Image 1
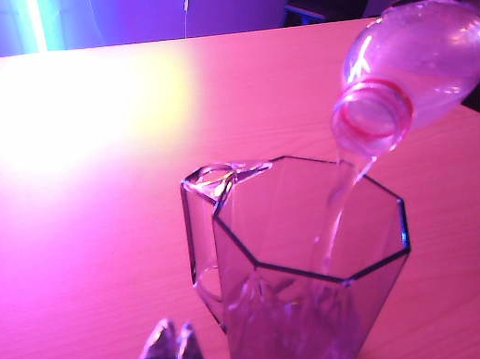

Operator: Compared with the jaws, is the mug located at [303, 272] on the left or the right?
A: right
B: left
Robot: A
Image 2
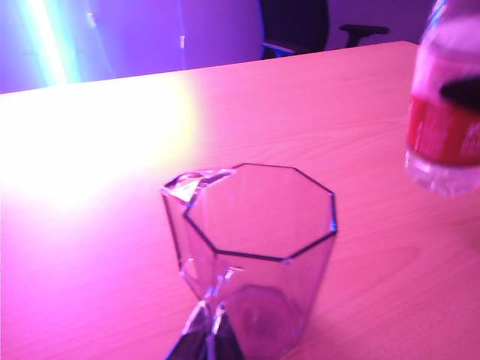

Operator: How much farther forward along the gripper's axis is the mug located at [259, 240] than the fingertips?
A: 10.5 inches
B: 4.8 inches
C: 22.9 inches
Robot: B
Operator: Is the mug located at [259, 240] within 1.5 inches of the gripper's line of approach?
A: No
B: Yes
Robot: A
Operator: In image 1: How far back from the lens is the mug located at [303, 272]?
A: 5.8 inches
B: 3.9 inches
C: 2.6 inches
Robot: A
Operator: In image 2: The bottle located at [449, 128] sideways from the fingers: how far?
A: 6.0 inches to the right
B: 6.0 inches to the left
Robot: A
